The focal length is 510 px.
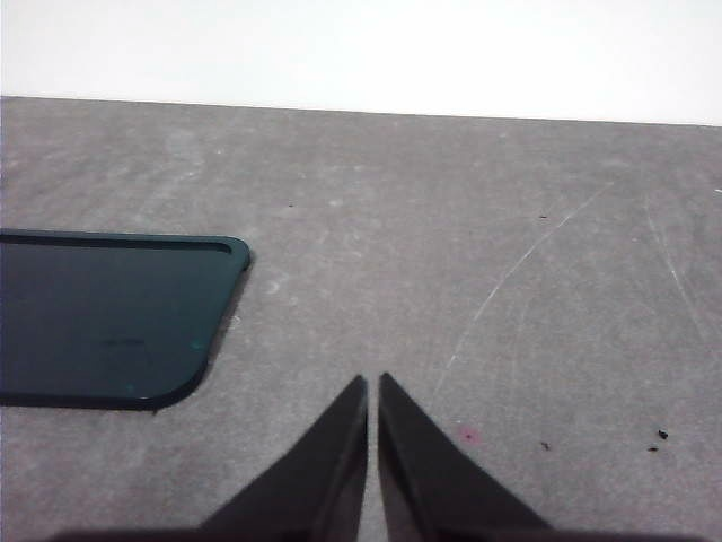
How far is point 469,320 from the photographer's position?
328 millimetres

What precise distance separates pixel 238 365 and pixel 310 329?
5.0 centimetres

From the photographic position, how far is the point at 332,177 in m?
0.507

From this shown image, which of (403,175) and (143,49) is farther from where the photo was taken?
(143,49)

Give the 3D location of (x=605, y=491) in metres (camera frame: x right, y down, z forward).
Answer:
(0.105, 0.100, 0.229)

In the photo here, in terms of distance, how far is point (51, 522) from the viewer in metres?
0.208

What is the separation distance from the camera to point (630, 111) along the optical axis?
2.205 feet

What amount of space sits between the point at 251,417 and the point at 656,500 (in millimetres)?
191

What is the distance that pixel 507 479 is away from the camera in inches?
9.18

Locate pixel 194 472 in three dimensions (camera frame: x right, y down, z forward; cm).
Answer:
(-7.9, 9.2, 23.0)

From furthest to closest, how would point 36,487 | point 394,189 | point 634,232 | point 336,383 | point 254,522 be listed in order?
1. point 394,189
2. point 634,232
3. point 336,383
4. point 36,487
5. point 254,522

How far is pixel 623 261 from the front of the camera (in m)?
0.395

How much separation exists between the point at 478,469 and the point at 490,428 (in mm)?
188

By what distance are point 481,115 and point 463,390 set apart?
19.60 inches

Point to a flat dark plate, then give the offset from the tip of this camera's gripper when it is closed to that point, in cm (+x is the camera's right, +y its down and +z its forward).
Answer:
(107, 322), offset (-15.9, 0.2, 18.6)

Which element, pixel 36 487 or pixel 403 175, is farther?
pixel 403 175

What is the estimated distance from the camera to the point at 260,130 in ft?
2.013

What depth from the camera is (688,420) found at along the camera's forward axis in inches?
10.45
